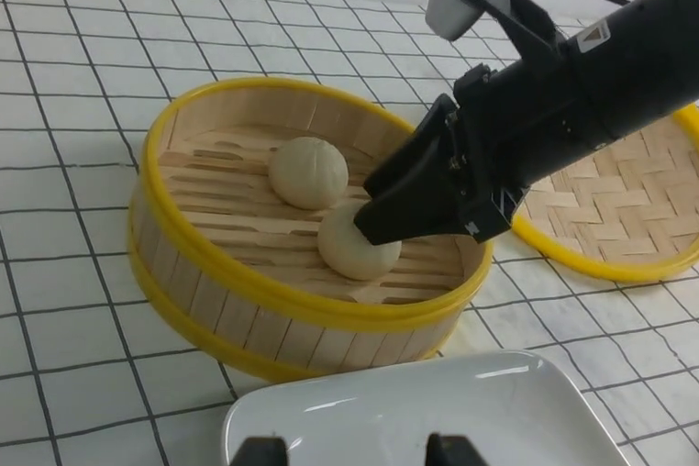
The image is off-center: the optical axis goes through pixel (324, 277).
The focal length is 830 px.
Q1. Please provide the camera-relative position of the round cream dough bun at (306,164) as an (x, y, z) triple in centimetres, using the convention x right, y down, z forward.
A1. -1.3, -7.1, 52.1

